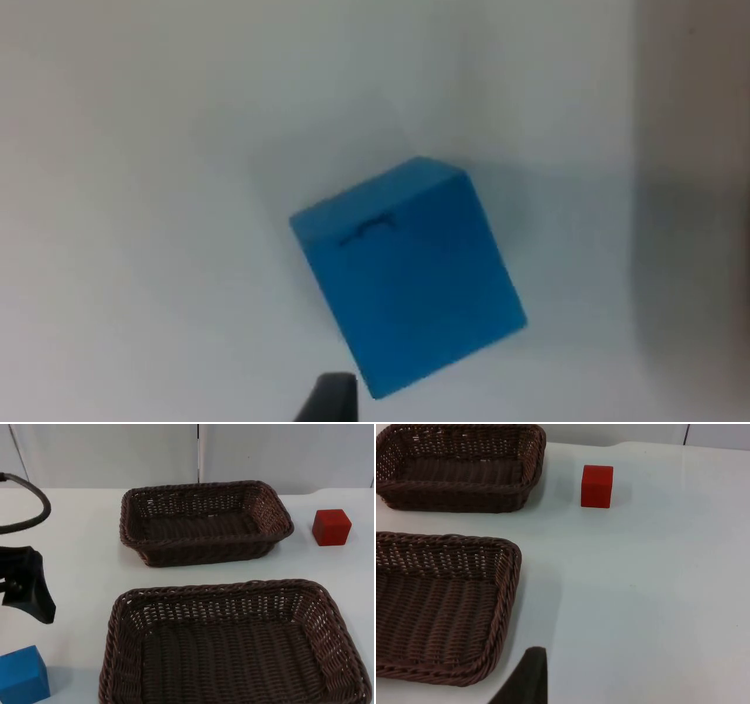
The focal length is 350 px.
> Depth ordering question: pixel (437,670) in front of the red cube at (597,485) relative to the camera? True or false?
True
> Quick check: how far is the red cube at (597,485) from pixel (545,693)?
Estimated: 19.5 inches.
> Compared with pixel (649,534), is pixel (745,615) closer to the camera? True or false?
True
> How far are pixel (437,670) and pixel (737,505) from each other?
Just about 20.4 inches.
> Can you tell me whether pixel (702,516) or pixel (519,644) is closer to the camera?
Should be pixel (519,644).
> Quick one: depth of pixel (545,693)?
It's roughly 4.1 inches from the lens.
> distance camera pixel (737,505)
Somewhere near 23.3 inches.
